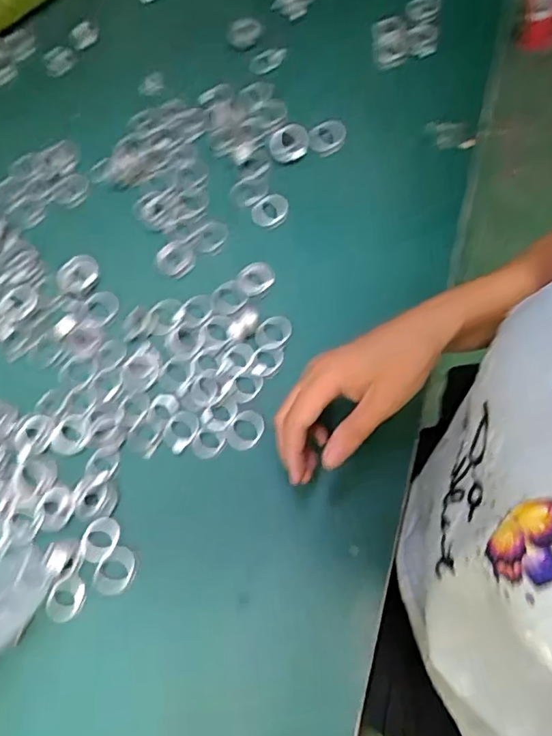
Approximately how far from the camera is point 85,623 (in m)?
0.399

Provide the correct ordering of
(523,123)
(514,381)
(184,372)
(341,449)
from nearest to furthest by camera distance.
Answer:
(514,381), (341,449), (184,372), (523,123)

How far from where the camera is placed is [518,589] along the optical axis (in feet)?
0.747

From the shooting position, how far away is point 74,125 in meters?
0.679

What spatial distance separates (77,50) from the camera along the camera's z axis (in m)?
0.588

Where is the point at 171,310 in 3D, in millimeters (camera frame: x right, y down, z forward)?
(-88, -47, 458)

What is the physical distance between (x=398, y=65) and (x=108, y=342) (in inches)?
15.43

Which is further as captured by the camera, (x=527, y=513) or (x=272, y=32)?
(x=272, y=32)

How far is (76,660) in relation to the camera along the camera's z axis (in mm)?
391

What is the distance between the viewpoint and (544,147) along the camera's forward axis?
1531 millimetres

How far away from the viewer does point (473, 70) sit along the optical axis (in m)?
0.546

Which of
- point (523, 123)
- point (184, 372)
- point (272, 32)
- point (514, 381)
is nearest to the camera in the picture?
point (514, 381)

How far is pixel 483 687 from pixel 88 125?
71.5 centimetres

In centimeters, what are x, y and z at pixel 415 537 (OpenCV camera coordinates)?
(11.6, 14.2, 43.5)

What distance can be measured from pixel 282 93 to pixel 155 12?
0.672ft

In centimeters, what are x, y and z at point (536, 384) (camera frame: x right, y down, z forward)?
(12.5, 0.9, 25.5)

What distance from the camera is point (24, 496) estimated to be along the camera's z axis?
15.70 inches

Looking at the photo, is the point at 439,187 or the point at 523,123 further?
the point at 523,123

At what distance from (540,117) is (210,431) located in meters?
1.543

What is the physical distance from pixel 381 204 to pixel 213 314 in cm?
19.6

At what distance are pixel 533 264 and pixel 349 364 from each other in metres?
0.169

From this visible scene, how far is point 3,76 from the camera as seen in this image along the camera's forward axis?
0.580 meters

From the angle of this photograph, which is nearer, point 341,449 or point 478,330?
point 341,449
